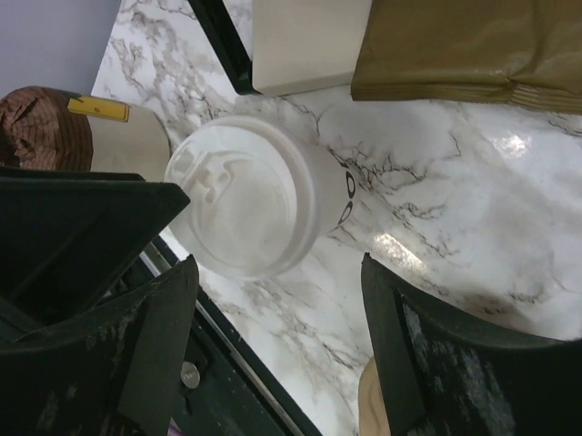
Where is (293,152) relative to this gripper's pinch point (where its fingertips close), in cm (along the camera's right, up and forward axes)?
(0.6, 5.1, 1.9)

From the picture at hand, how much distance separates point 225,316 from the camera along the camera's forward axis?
0.360m

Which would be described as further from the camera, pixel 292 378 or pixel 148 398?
pixel 292 378

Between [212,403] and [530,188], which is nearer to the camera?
[530,188]

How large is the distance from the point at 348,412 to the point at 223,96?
30.3 cm

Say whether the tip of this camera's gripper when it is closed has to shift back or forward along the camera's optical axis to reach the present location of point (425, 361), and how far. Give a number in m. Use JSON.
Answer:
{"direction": "back", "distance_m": 0.070}

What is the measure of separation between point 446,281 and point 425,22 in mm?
164

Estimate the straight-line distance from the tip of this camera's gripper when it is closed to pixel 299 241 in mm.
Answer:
27

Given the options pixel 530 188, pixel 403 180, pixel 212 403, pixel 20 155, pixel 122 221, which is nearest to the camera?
pixel 122 221

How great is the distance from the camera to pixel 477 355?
2.23 inches

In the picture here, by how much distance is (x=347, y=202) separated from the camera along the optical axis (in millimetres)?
264

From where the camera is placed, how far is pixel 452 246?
0.795 feet

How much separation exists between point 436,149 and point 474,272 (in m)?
0.086

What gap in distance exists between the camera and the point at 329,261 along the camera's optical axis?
293 mm

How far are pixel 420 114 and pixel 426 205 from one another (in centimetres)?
6.3

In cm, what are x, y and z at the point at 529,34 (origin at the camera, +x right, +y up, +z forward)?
(11.1, 8.7, 16.5)

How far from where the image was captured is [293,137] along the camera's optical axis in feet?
0.570

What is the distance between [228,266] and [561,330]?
20.2cm

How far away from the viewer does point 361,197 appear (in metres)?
0.273

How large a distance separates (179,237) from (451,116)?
18.9 centimetres

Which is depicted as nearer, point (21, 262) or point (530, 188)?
point (21, 262)

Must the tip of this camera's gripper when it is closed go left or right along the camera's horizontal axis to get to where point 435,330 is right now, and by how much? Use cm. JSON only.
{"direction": "right", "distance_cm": 3.6}

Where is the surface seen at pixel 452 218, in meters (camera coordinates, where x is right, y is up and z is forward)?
(0.108, 0.001, 0.241)

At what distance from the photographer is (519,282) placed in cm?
22.3

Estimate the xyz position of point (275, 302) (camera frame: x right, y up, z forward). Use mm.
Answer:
(-17, -75, 326)

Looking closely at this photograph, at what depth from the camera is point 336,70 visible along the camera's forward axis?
244 mm

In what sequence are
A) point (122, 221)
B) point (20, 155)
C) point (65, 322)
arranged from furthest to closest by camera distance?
point (20, 155)
point (122, 221)
point (65, 322)
